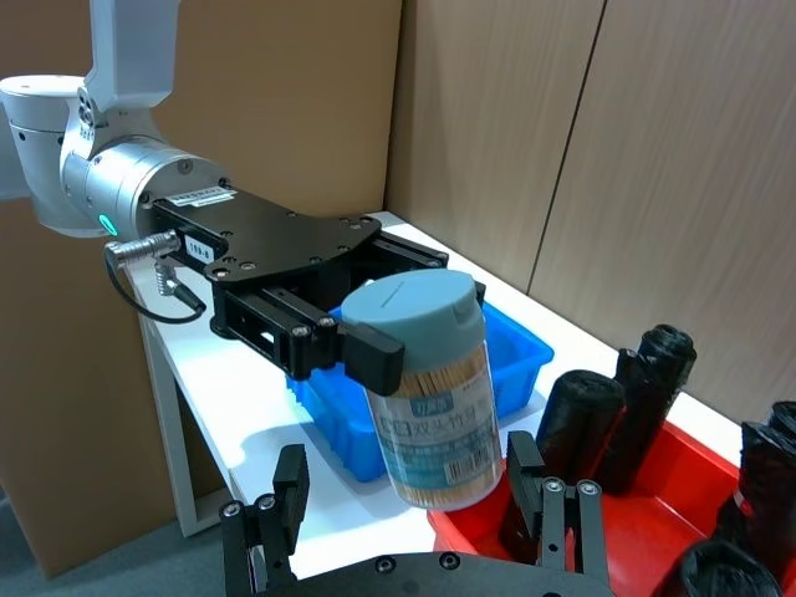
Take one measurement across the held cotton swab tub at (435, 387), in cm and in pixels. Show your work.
Physical size ≈ 8.9 cm
Edges: (404, 274), (464, 506)
Apparent size = √((464 - 404)² + (506 - 274)²) = 240 px
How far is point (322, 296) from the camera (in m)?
0.201
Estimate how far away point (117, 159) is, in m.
0.240
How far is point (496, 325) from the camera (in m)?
0.550
